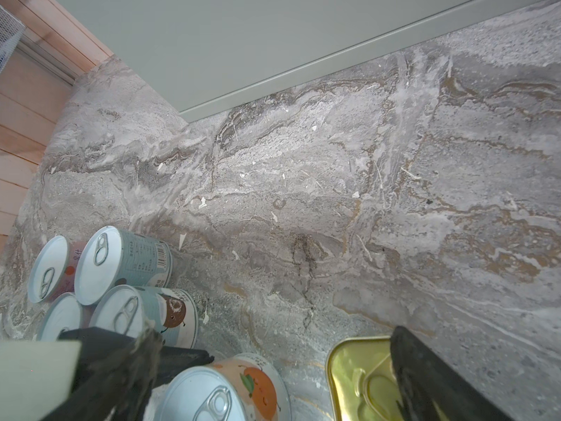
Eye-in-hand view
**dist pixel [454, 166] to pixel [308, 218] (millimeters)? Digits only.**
121

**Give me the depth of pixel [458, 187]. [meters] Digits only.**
0.180

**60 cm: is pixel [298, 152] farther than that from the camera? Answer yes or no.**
no

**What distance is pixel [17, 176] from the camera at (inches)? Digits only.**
22.9

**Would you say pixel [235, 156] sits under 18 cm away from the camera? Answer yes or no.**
no

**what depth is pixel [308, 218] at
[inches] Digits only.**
8.8

